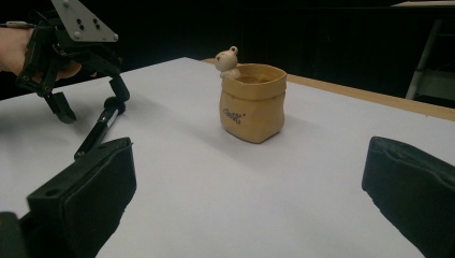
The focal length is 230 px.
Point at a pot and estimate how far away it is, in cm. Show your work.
Pixel: (252, 101)
Edges: (220, 101), (282, 105)
Apparent span = √((282 − 220)² + (105 − 101)²) = 62 px
Actual span ≈ 7.5 cm
Depth = focal length × actual span ÷ apparent span = 230 × 7.5 ÷ 62 = 27.8 cm
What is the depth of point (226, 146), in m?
0.286
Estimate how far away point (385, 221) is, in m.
0.184
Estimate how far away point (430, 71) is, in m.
1.301
